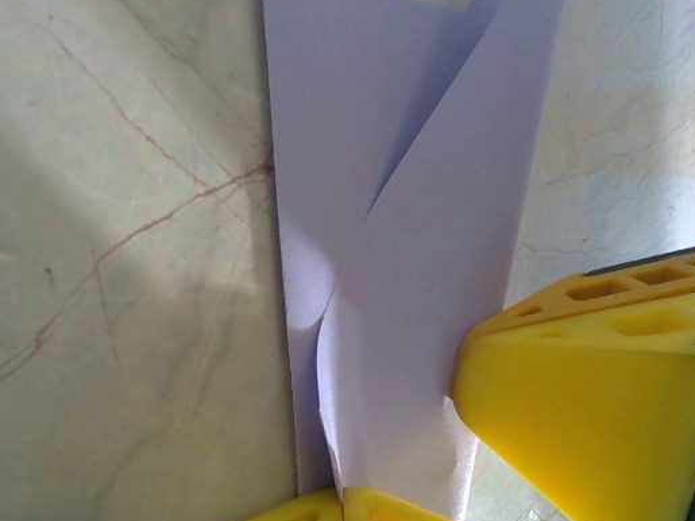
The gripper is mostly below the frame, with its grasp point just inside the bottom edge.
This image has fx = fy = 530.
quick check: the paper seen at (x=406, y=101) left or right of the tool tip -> Should be right.
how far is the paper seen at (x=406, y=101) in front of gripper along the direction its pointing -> Approximately 27 mm.
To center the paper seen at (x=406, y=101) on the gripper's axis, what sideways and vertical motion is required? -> Move the gripper 11 mm to the right and 66 mm up.
